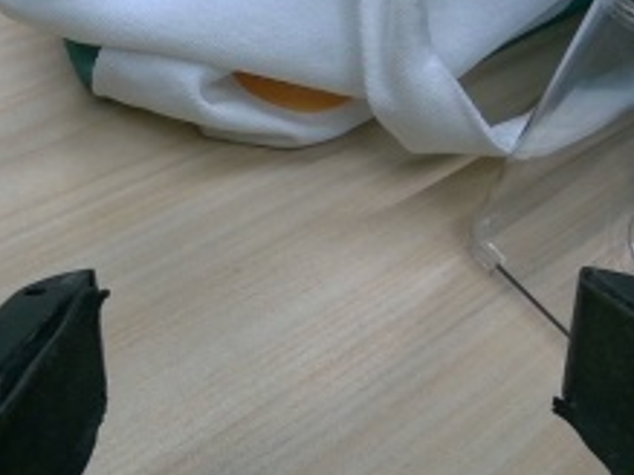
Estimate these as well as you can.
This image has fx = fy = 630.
[INFO] distance from the surface at (360, 114) to the surface at (557, 267) (millimetres): 72
[INFO] the surface at (267, 215)–the surface at (143, 4) distance (millimetres): 64
[INFO] distance between the surface at (348, 314) and the surface at (235, 427) (millimetres): 41
[INFO] the surface at (557, 267) range from camera (millimetres): 169
